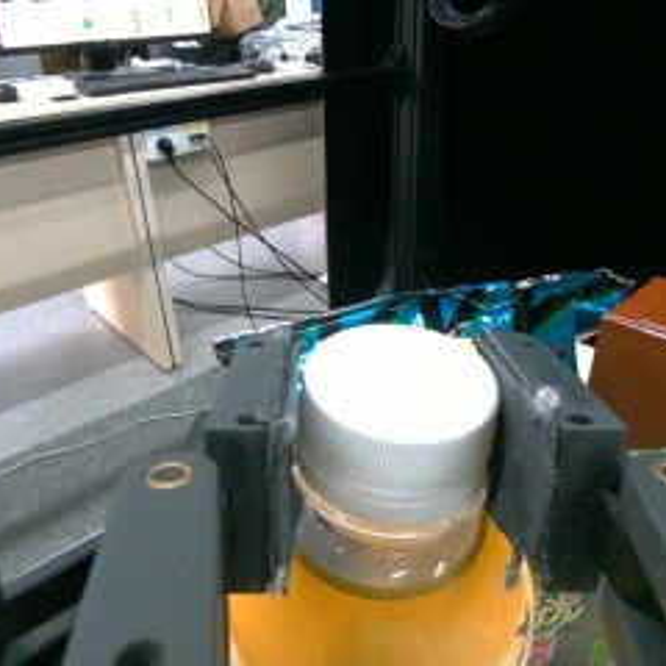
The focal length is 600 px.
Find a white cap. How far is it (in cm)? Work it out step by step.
Pixel: (398, 409)
Opposite edges: (300, 410), (490, 437)
Apparent span = sqrt((490 - 300)**2 + (437 - 410)**2) = 192 px
True span ~ 2.6 cm
Depth = focal length * true span / apparent span = 600 * 2.6 / 192 = 8.1 cm
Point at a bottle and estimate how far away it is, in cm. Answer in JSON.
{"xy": [409, 595], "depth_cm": 8.4}
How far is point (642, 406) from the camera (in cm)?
23.5
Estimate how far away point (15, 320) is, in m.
2.00
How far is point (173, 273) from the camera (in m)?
2.22
